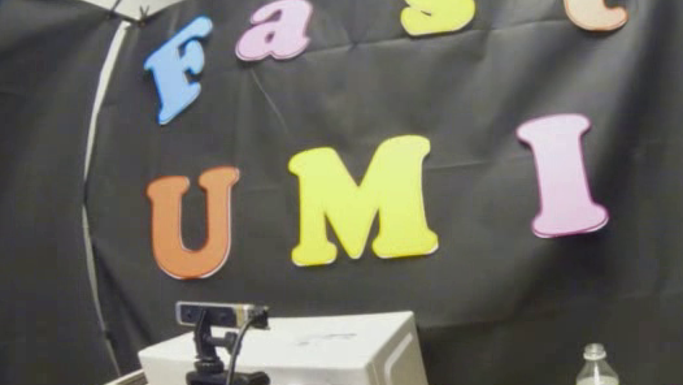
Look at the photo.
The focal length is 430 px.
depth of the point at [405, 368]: 59 cm
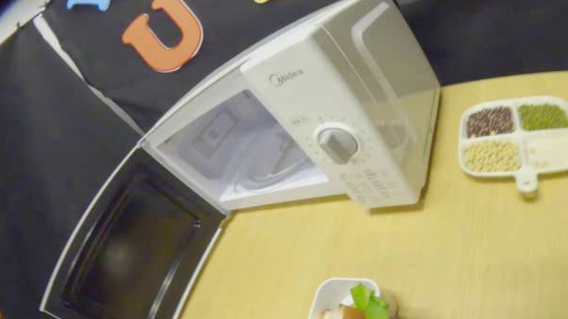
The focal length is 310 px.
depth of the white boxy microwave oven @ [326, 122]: 27 cm
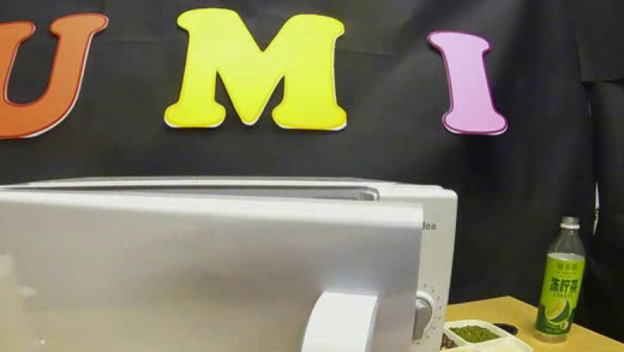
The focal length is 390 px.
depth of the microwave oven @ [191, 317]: 13 cm
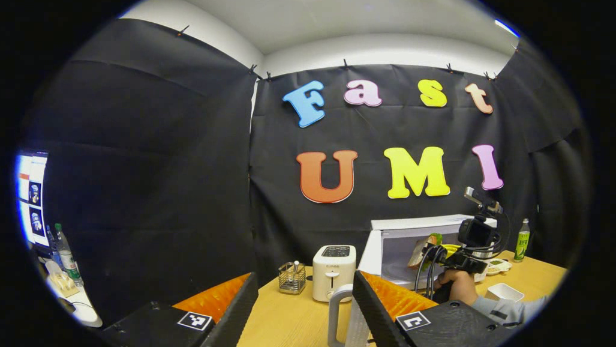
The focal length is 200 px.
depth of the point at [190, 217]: 66 cm
